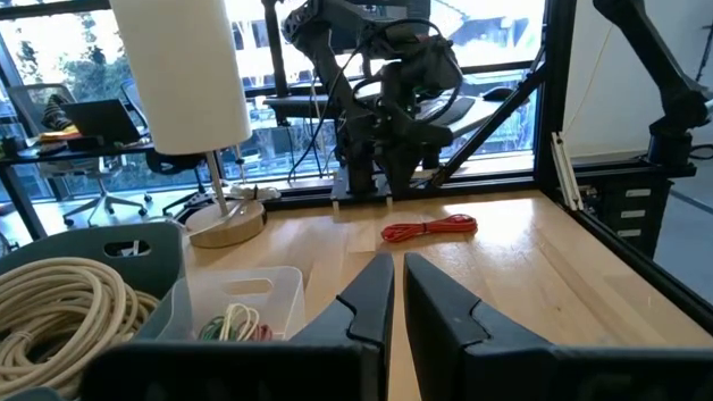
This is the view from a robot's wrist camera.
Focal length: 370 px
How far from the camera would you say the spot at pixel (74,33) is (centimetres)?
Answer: About 294.5 cm.
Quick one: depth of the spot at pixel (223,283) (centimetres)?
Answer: I'd estimate 42.6 cm.
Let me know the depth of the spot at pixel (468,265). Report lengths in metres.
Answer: About 0.507 m from the camera.
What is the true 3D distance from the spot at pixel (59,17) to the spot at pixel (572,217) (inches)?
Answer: Close to 151.8 in.
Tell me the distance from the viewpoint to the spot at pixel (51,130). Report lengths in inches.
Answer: Estimated at 87.8 in.
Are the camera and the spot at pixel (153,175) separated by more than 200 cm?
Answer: Yep
